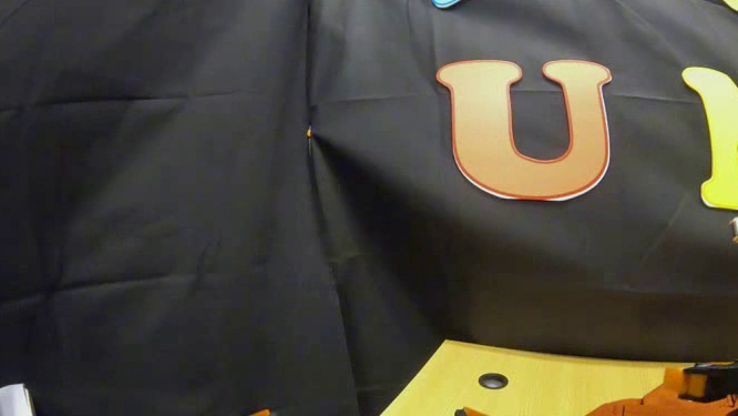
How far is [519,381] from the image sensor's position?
1.658 feet

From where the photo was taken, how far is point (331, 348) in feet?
2.32

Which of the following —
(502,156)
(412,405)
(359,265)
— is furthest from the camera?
(359,265)

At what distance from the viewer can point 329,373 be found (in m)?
0.70

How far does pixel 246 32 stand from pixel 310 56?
0.539 feet

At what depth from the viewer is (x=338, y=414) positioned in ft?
2.27

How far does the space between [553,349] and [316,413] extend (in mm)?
548

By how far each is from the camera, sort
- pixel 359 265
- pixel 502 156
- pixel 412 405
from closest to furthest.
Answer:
pixel 412 405, pixel 502 156, pixel 359 265

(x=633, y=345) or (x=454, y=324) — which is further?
(x=454, y=324)

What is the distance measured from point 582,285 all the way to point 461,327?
283mm

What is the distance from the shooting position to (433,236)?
67.2 centimetres

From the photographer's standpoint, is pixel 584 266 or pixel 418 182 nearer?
pixel 584 266

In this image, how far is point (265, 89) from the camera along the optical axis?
699mm

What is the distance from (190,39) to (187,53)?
1.77 inches

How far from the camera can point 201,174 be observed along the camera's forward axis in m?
0.62

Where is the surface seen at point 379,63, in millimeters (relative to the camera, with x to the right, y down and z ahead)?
(22, -353, 704)

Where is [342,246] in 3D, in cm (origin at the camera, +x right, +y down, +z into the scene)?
(-5.5, 9.2, 74.0)

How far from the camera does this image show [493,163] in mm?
605

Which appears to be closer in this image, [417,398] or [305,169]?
[417,398]

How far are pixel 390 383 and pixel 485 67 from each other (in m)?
0.80

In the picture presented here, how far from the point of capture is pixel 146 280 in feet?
1.80

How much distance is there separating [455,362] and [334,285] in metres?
0.31

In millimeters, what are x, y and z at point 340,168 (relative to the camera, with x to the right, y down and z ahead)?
(-58, -96, 735)
